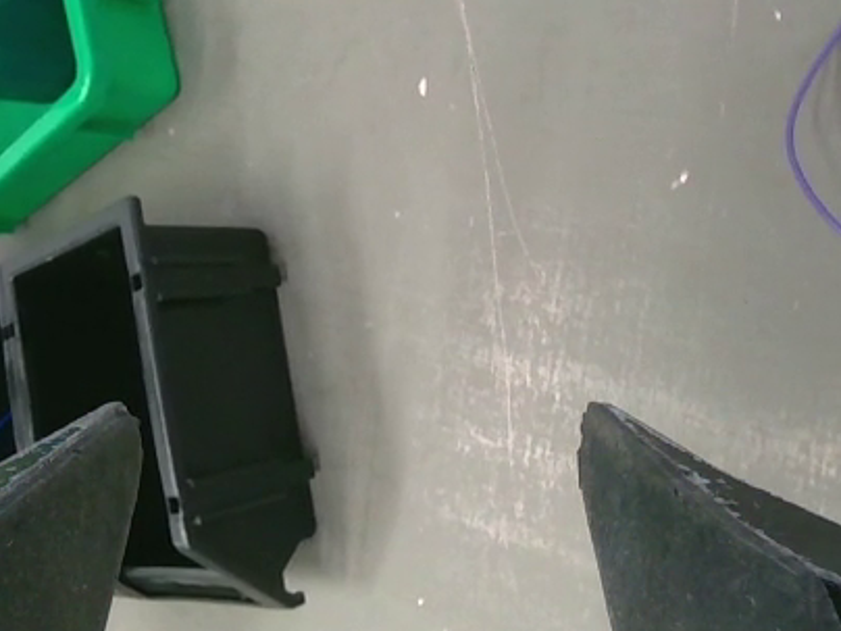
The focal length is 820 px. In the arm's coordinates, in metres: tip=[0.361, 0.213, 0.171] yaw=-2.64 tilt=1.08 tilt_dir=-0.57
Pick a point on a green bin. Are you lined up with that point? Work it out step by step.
Green bin: at (26, 159)
Going straight down, the gripper lands at: (675, 379)
Gap right in the picture ≈ -0.312 m
Gap up in the picture ≈ 0.100 m
Picture right, in the arm's axes = (cos(yaw), sin(yaw)) = (cos(-2.64), sin(-2.64)) = (-0.877, -0.481)
Picture up, in the arm's axes = (-sin(yaw), cos(yaw)) = (0.481, -0.877)
Move = gap right × picture right + gap up × picture up = -0.312 × (-0.877, -0.481) + 0.100 × (0.481, -0.877) = (0.322, 0.062) m
Target = tip + move = (0.361, 0.213) + (0.322, 0.062) = (0.683, 0.275) m
Length of the move = √(0.322² + 0.062²) = 0.328 m
Lined up (within 0.02 m)? 0.328 ≥ 0.02, so no
